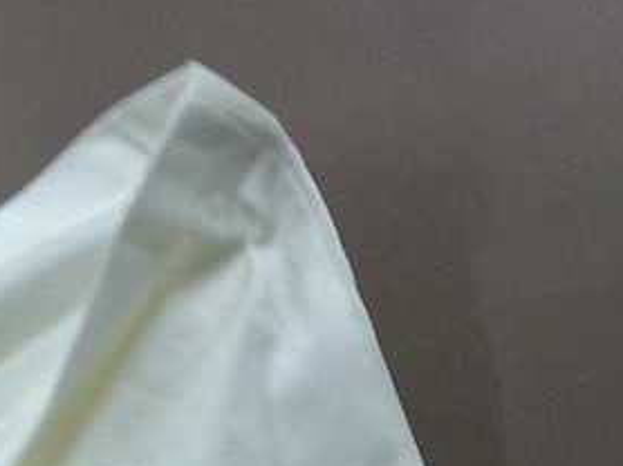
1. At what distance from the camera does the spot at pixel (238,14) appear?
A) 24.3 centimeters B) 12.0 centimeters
A
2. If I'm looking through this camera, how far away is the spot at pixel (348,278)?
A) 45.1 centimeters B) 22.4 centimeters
B
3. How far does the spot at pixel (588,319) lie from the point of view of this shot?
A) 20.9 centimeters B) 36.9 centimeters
A
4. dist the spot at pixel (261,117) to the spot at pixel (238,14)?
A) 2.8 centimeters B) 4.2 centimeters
A
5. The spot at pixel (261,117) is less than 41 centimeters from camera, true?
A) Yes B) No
A
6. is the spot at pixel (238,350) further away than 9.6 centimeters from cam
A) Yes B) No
A
